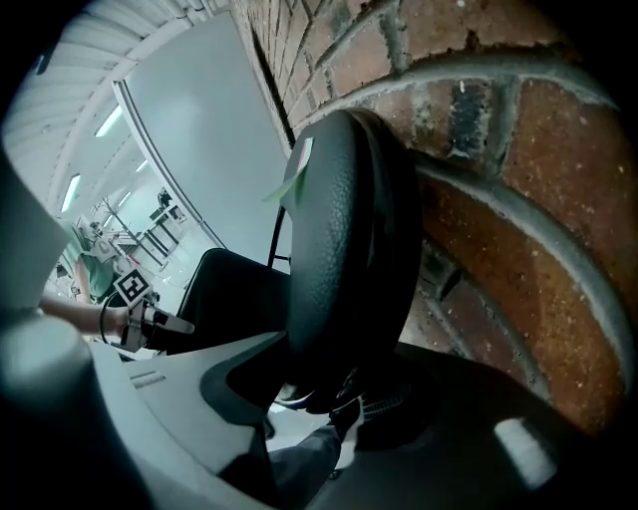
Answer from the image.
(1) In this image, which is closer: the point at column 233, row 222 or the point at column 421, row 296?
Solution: The point at column 421, row 296.
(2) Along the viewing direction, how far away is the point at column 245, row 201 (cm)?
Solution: Around 63.1 cm.
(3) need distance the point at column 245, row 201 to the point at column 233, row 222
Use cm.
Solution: Around 12.8 cm.
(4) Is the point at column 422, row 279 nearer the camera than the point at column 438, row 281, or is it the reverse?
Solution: The point at column 438, row 281.
